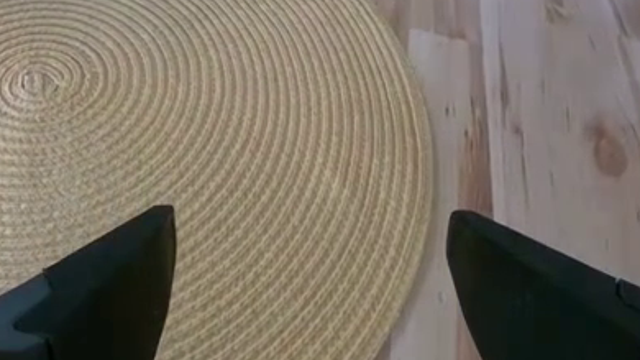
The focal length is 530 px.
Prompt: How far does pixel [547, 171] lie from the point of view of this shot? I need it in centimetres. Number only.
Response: 27.6

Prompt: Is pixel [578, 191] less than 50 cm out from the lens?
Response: yep

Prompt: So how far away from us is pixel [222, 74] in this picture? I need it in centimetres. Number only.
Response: 26.3

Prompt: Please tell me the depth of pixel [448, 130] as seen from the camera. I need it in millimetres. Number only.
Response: 277

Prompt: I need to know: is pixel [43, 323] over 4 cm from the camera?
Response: yep

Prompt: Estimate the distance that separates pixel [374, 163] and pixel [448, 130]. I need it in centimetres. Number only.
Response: 4.9

